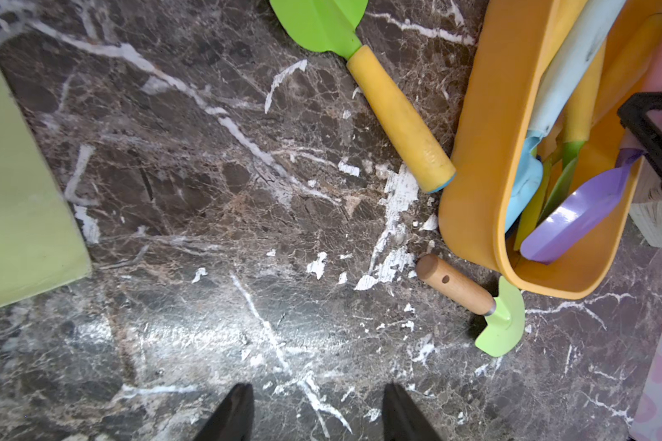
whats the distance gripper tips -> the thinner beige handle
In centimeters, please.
16.9 cm
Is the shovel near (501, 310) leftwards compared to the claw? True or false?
false
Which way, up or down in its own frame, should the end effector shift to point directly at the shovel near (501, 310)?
down
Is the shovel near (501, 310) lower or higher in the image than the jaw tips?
higher
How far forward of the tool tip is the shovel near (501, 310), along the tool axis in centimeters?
15.6 cm
